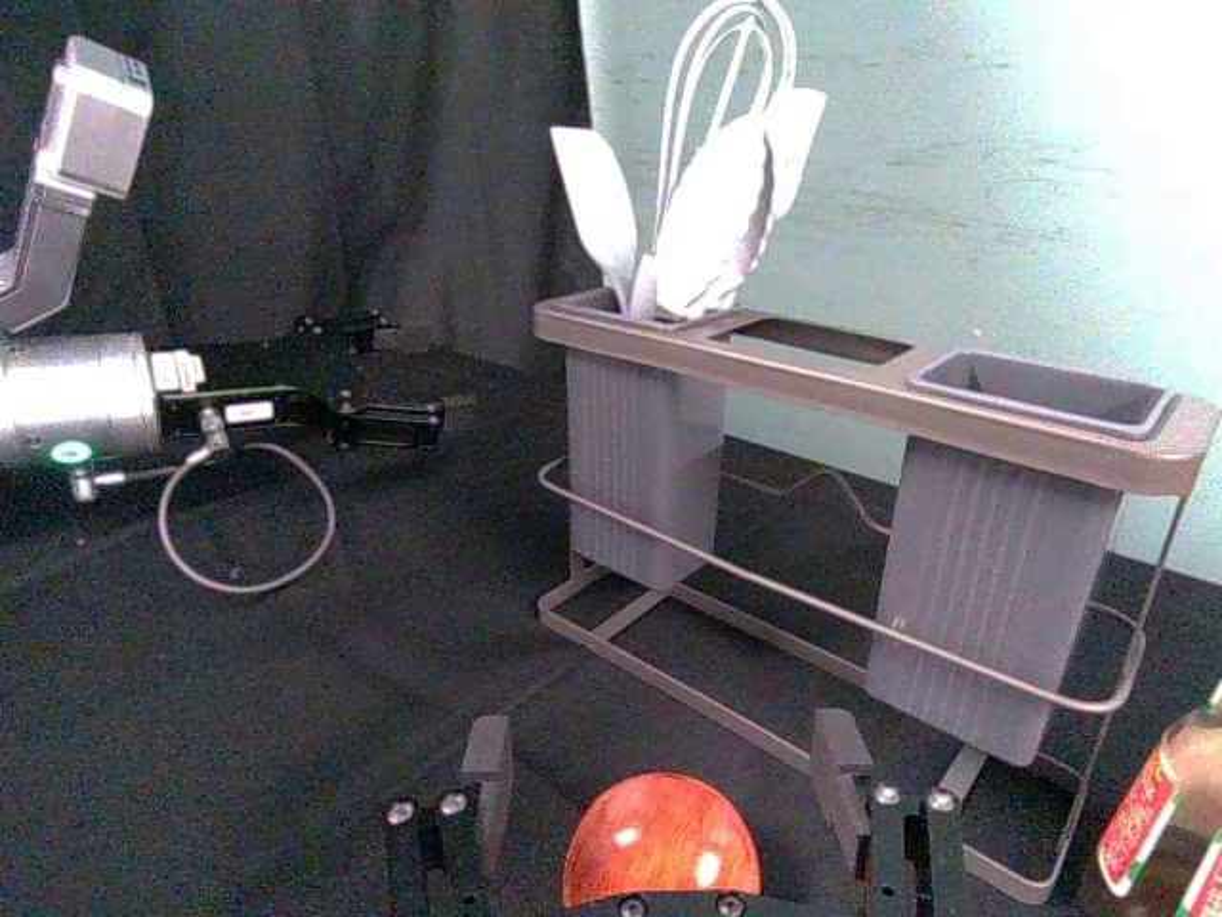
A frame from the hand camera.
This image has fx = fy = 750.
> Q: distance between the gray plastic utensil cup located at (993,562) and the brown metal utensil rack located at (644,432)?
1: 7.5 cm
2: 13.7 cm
2: 13.7 cm
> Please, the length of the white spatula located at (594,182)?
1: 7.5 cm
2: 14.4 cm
1: 7.5 cm
